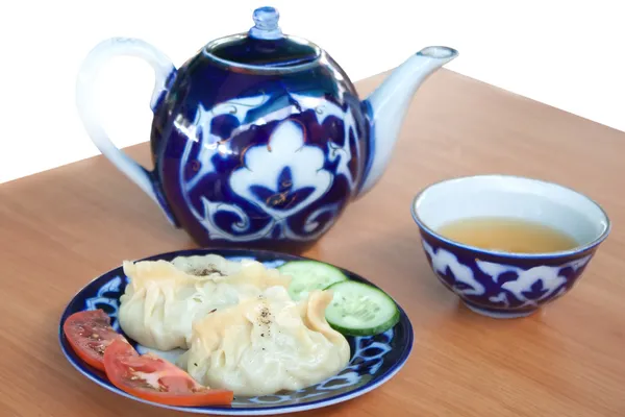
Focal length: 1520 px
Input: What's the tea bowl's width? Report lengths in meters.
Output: 0.101 metres, roughly.
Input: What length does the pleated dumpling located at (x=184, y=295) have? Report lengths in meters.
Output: 0.091 metres end to end.
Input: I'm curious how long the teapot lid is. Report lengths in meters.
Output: Approximately 0.067 metres.
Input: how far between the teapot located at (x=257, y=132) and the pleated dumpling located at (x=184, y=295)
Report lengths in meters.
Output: 0.106 metres
